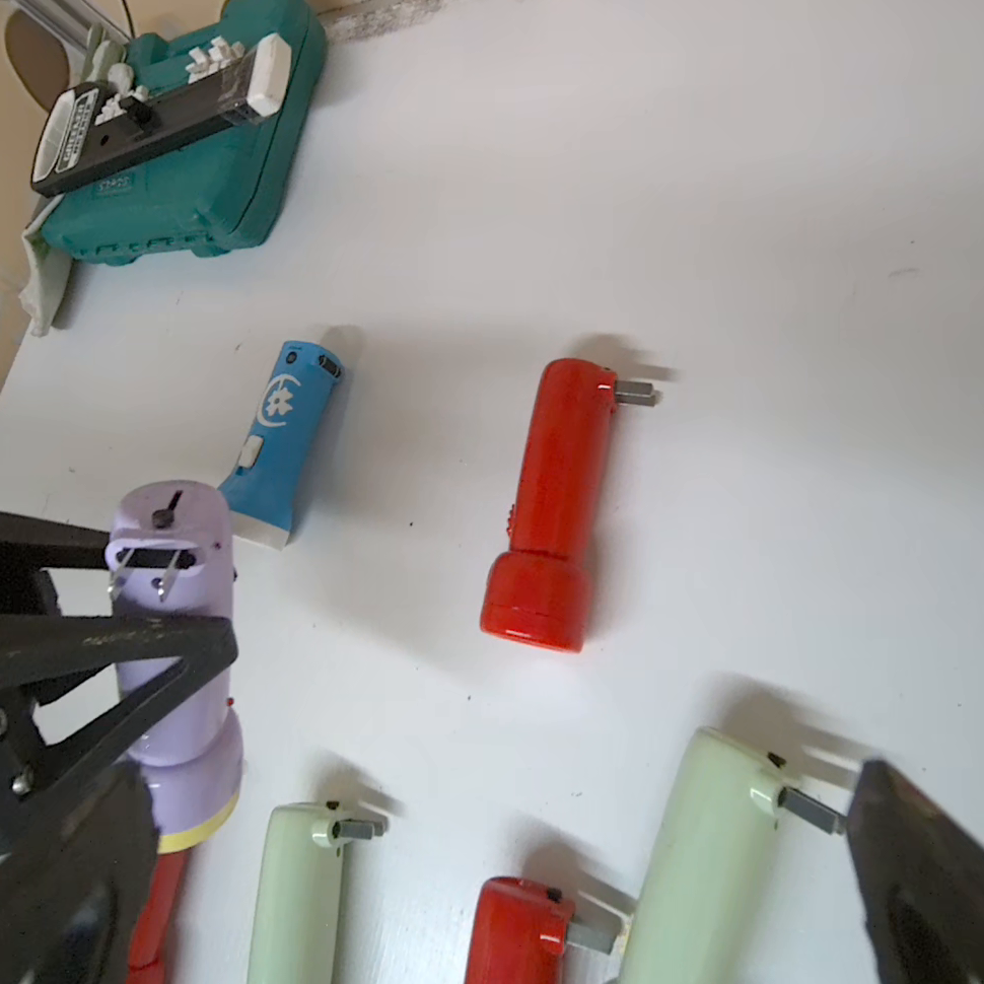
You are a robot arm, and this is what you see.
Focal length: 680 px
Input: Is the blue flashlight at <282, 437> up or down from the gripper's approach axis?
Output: down
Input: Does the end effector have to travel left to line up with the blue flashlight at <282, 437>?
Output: yes
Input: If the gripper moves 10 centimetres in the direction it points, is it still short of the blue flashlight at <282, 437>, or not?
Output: yes
